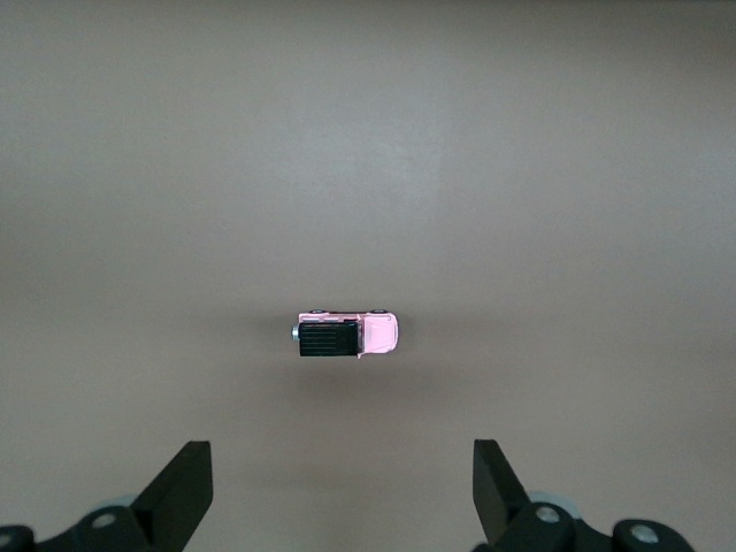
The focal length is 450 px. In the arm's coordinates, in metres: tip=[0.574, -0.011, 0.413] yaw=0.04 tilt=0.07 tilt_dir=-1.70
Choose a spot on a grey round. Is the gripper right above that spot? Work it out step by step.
Grey round: pixel (642, 534)
Where the gripper would land: (367, 278)
Gap right in the picture ≈ 0.070 m
Gap up in the picture ≈ 0.017 m, after correcting for the viewing angle (in raw pixels, the point is below the landing spot)
Picture right, in the arm's axes = (cos(yaw), sin(yaw)) = (cos(0.04), sin(0.04)) = (0.999, 0.040)
Picture up, in the arm's axes = (-sin(yaw), cos(yaw)) = (-0.040, 0.999)
Move = gap right × picture right + gap up × picture up = 0.070 × (0.999, 0.040) + 0.017 × (-0.040, 0.999) = (0.069, 0.020) m
Goal = tip + move = (0.574, -0.011) + (0.069, 0.020) = (0.643, 0.009) m
Length of the move = √(0.069² + 0.020²) = 0.072 m
Lined up (within 0.02 m)? 0.072 ≥ 0.02, so no
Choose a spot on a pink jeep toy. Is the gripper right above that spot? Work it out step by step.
Pink jeep toy: pixel (323, 332)
Where the gripper would land: (367, 278)
Gap right in the picture ≈ -0.052 m
Gap up in the picture ≈ -0.056 m
Picture right, in the arm's axes = (cos(yaw), sin(yaw)) = (cos(0.04), sin(0.04)) = (0.999, 0.040)
Picture up, in the arm's axes = (-sin(yaw), cos(yaw)) = (-0.040, 0.999)
Move = gap right × picture right + gap up × picture up = -0.052 × (0.999, 0.040) + (-0.056) × (-0.040, 0.999) = (-0.050, -0.058) m
Goal = tip + move = (0.574, -0.011) + (-0.050, -0.058) = (0.524, -0.069) m
Length of the move = √((-0.050)² + (-0.058)²) = 0.077 m
Lined up (within 0.02 m)? 0.077 ≥ 0.02, so no
